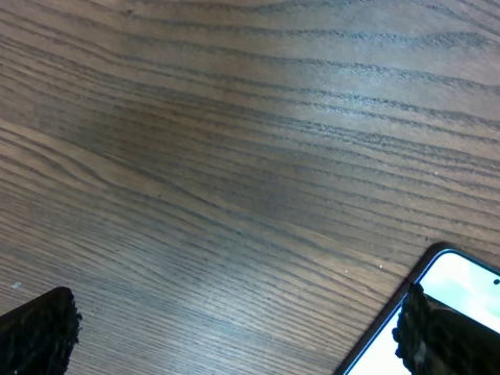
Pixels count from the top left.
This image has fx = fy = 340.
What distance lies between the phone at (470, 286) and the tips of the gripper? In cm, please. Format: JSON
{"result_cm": 15.2}

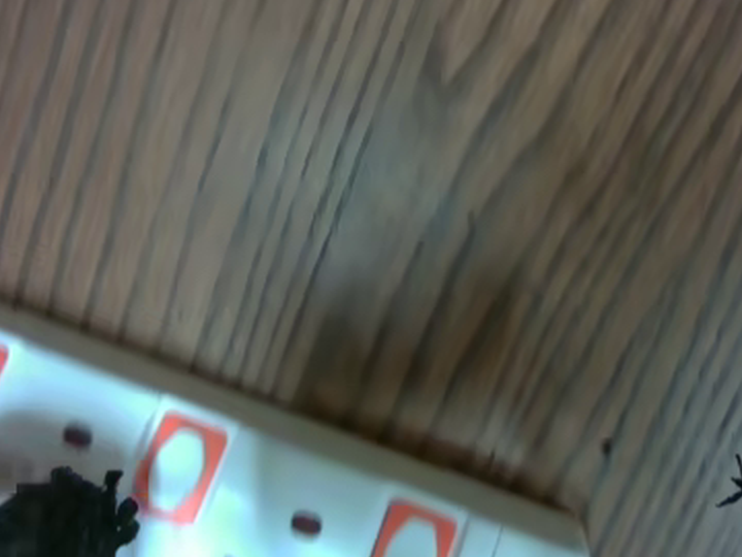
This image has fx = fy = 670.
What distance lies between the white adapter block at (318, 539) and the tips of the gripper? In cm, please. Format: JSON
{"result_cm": 6.0}

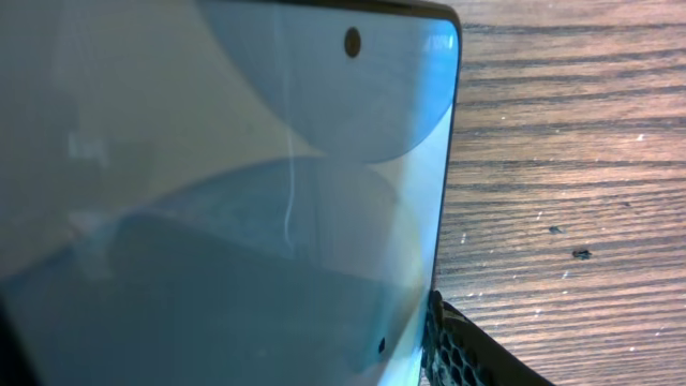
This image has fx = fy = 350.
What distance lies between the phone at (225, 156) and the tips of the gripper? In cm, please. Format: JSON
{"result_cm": 5.3}

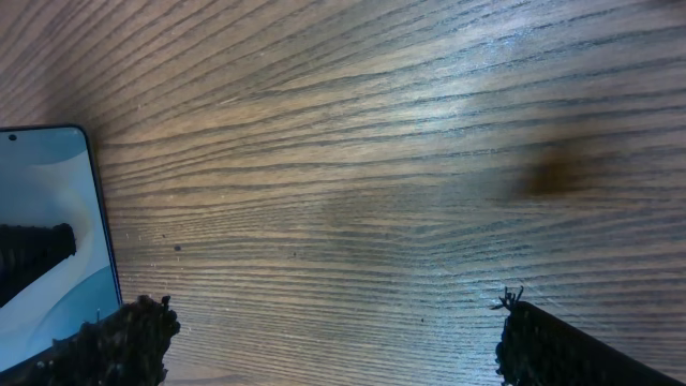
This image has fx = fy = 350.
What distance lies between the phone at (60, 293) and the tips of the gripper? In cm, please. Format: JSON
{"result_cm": 22.5}

